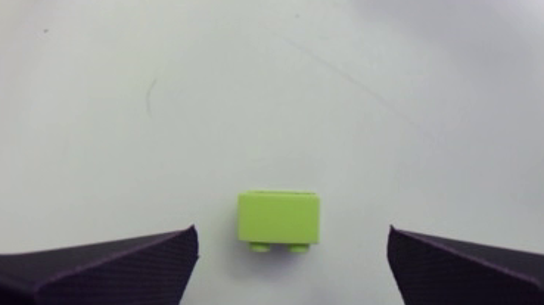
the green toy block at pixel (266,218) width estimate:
20 millimeters
